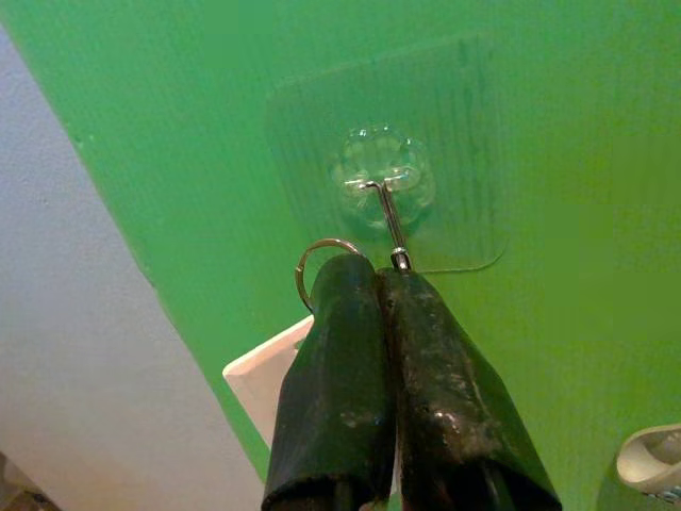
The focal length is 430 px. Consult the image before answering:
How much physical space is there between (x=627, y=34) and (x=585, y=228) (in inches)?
1.65

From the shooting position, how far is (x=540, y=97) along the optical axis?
0.093 metres

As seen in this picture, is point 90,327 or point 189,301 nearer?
point 189,301

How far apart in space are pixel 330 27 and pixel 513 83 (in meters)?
0.044

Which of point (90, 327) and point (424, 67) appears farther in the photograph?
point (90, 327)

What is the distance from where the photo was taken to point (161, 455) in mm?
291

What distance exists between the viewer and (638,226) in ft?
0.325

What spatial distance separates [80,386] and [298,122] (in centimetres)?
25.9

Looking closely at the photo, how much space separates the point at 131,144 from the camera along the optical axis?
0.142 m

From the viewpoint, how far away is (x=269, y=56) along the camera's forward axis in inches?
4.33

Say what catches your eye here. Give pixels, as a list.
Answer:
- clear stick-on hook (382, 192)
- white tag (265, 382)
- silver key ring (318, 260)

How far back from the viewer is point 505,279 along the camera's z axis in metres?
0.116

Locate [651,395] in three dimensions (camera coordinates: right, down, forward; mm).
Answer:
(88, 41, 120)

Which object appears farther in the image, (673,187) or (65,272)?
(65,272)

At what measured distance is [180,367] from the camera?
0.722 feet

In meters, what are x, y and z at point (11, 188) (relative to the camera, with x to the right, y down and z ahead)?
(-0.148, -0.027, 0.191)

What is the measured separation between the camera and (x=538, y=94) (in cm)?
9.3

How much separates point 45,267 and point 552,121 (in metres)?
0.236
